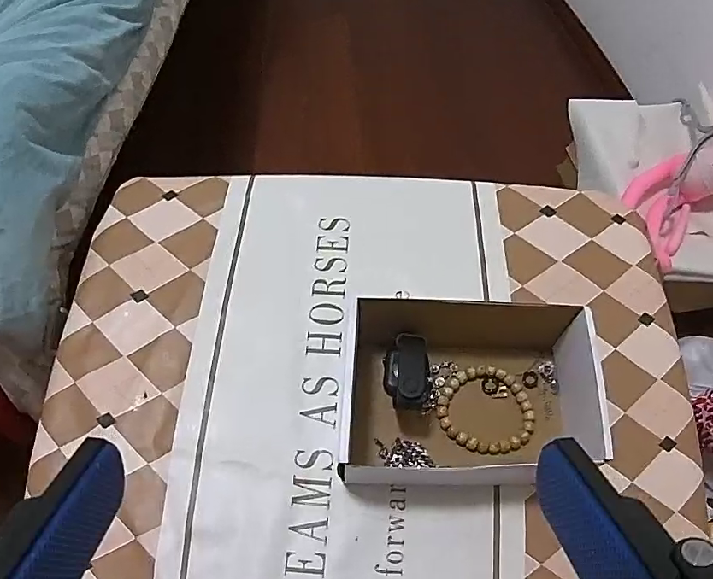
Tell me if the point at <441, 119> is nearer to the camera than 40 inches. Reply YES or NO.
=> NO
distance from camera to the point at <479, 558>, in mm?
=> 338 millimetres
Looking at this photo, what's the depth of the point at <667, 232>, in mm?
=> 814 millimetres
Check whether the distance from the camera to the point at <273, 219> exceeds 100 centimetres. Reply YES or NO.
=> NO
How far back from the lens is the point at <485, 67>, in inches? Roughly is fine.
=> 54 inches
